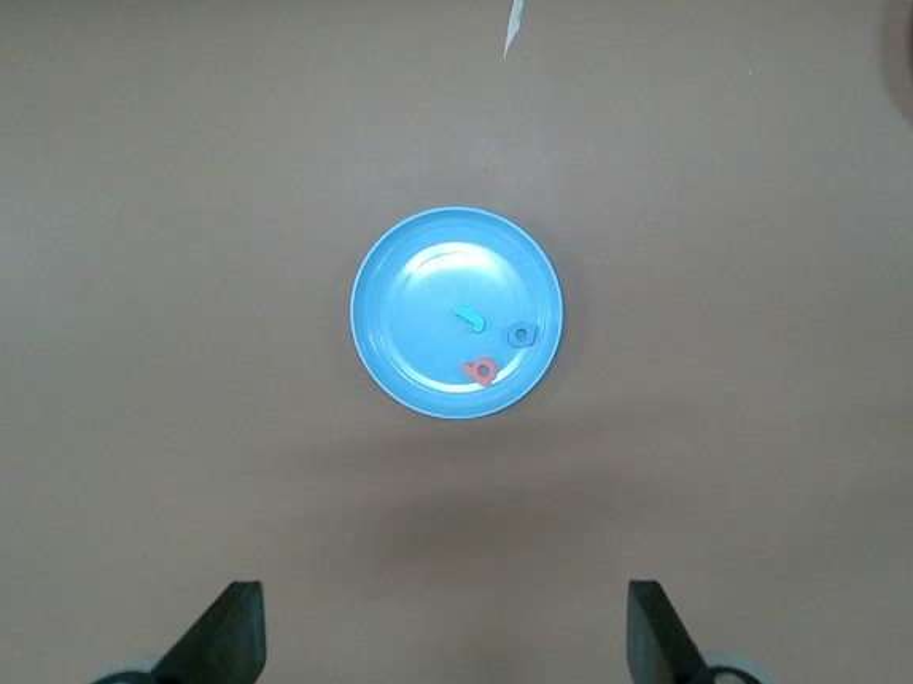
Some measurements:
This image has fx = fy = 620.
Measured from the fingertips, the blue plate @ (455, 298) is four hundred forty-six millimetres away.
